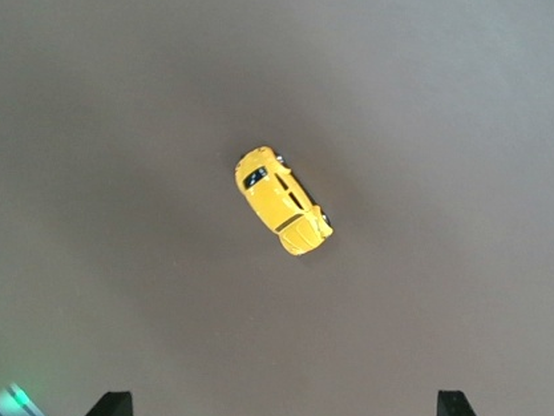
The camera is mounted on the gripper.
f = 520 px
### closest to cam between the spot at x=476, y=153 and the spot at x=168, y=291?
The spot at x=476, y=153

### Along the viewing direction, how far away is the spot at x=282, y=101 (centimeters)?
46.4 cm

### What is the distance between the spot at x=284, y=24 and the spot at x=384, y=68, measured point to point (centimeters)?
9.4 cm

